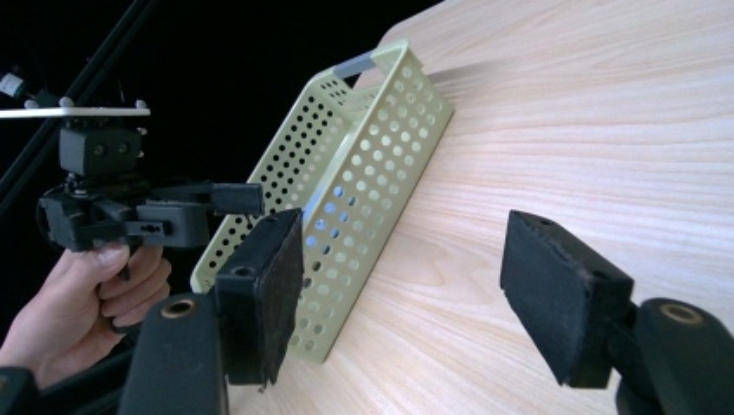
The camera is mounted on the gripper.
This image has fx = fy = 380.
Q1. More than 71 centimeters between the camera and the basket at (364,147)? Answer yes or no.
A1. No.

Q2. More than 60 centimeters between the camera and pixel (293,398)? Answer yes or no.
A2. No.

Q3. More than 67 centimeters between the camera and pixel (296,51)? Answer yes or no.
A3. Yes.

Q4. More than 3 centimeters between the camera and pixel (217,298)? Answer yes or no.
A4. Yes.

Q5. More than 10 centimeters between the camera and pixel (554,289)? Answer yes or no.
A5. No.

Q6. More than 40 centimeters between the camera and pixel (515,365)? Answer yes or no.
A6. No.

